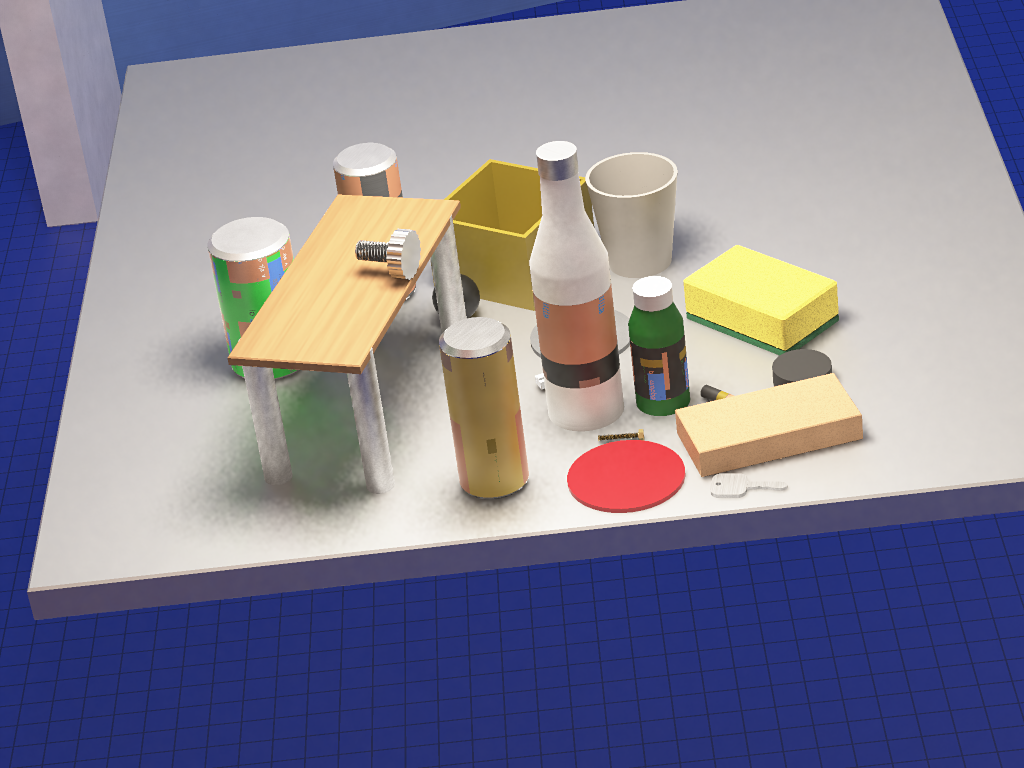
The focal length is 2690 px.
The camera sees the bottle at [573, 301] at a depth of 7 feet.
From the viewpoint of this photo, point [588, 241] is 7 feet away.
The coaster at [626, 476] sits 7 feet from the camera.
